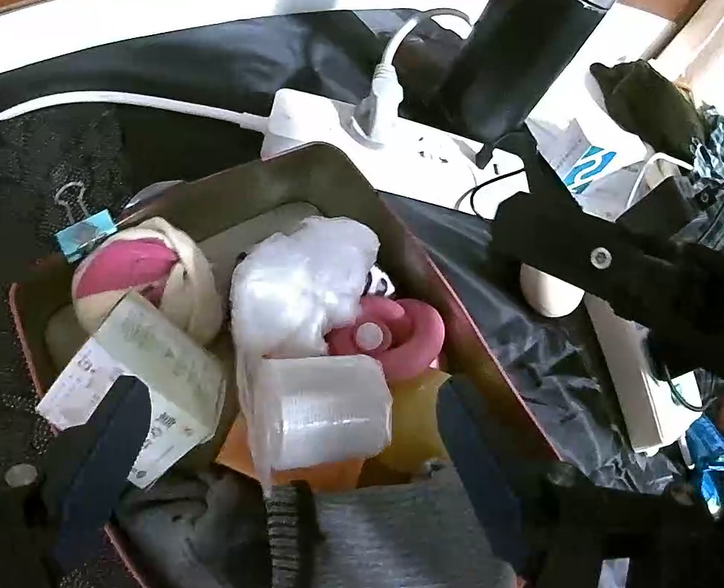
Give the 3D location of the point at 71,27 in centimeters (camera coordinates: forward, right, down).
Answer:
(25.1, -21.5, -20.1)

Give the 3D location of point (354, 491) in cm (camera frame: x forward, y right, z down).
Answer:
(14.7, -0.1, 6.8)

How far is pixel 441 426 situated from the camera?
0.388 feet

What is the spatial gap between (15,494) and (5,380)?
6.47 inches

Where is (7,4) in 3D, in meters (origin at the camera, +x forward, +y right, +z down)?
(0.198, -0.240, -0.201)

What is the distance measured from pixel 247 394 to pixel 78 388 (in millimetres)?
59

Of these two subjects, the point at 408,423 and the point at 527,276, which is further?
the point at 527,276

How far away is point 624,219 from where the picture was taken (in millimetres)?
314

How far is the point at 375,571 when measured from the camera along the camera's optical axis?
12.7 centimetres

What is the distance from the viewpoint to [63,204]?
0.22 m

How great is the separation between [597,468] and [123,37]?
47.9cm

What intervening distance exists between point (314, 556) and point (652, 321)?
111 millimetres

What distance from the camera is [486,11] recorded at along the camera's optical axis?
0.25 m

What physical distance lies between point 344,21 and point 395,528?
0.40 meters

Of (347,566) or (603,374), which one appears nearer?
(347,566)

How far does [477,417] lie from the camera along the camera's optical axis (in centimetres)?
10.2

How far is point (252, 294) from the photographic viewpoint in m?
0.17

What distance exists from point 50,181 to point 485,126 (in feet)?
0.97

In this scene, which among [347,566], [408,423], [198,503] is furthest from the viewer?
[408,423]

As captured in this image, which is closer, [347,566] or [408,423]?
[347,566]

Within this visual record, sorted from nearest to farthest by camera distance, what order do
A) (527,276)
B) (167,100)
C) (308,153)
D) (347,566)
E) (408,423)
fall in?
(347,566) → (408,423) → (308,153) → (167,100) → (527,276)

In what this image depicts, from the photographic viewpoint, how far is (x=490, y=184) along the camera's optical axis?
0.30 metres

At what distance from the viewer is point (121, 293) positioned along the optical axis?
16.5 centimetres
